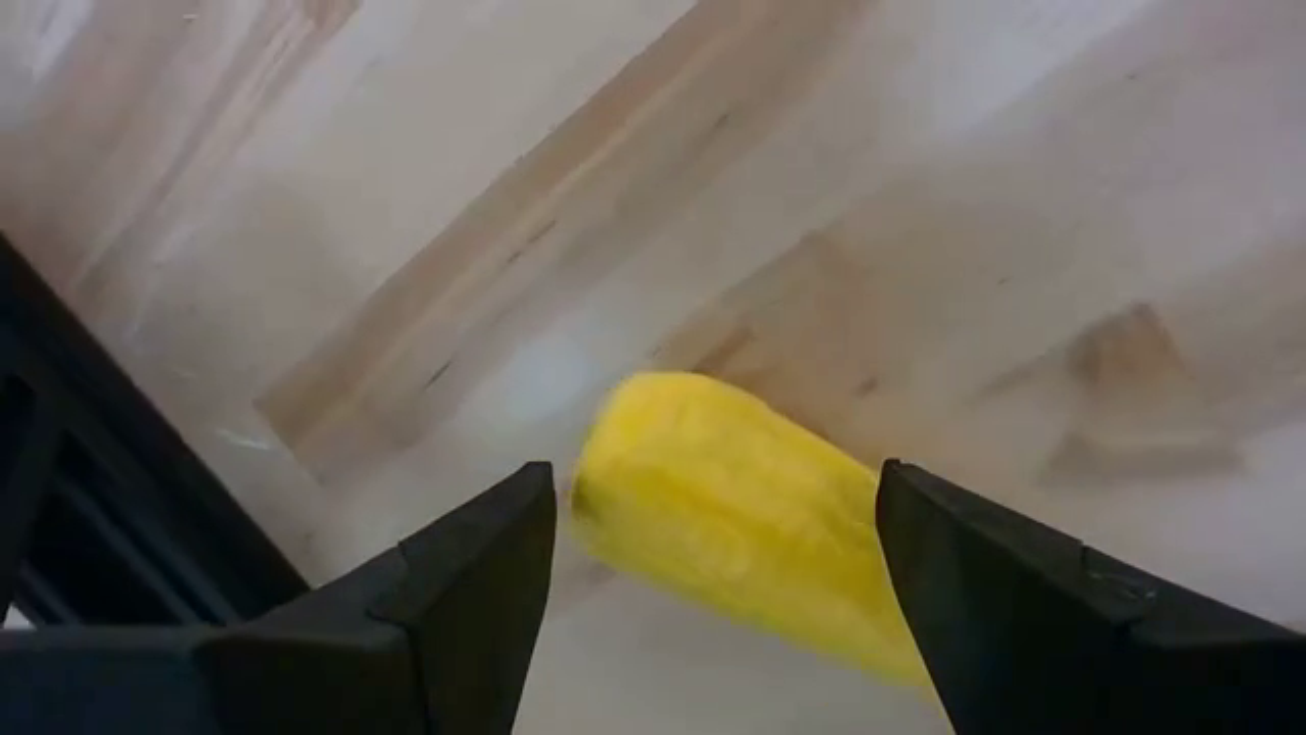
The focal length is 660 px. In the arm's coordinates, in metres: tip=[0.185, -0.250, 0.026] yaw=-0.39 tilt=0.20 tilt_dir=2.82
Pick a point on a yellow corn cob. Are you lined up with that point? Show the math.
Yellow corn cob: at (723, 507)
Spot straight below the gripper: (728, 451)
Error right in the picture ≈ 0.000 m
Error up in the picture ≈ -0.009 m
Picture right, in the arm's axes = (cos(yaw), sin(yaw)) = (cos(-0.39), sin(-0.39)) = (0.925, -0.380)
Picture up, in the arm's axes = (-sin(yaw), cos(yaw)) = (0.380, 0.925)
Move = error right × picture right + error up × picture up = 0.000 × (0.925, -0.380) + (-0.009) × (0.380, 0.925) = (-0.003, -0.008) m
Goal = tip + move = (0.185, -0.250) + (-0.003, -0.008) = (0.182, -0.258) m
Distance to move = √((-0.003)² + (-0.008)²) = 0.009 m
Lined up (within 0.02 m)? 0.009 < 0.02, so yes
